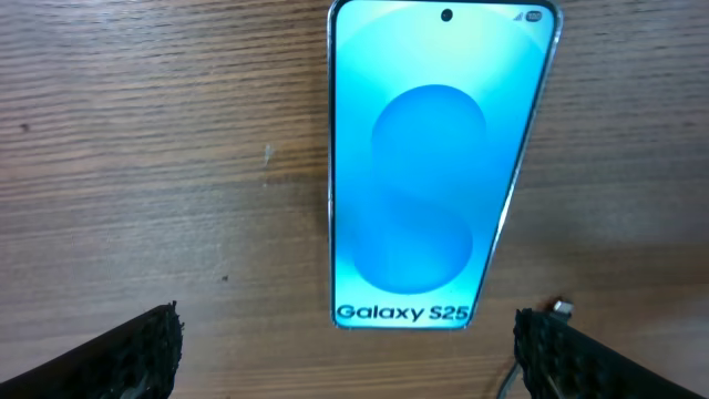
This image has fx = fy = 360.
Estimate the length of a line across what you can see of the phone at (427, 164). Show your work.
Actual size ≈ 7.0 cm
Opposite edges: (329, 164), (519, 164)
Size in pixels = 519 − 329 = 190 px
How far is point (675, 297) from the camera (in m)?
0.190
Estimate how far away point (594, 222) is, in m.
0.162
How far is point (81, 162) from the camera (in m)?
0.137
